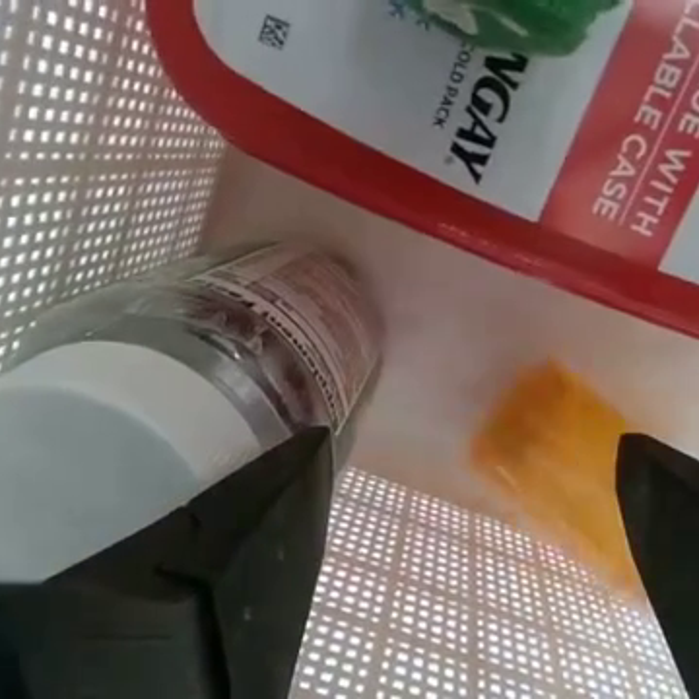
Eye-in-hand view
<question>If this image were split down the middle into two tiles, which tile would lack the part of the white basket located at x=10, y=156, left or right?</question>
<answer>right</answer>
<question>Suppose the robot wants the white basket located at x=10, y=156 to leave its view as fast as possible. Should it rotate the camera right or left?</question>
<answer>right</answer>
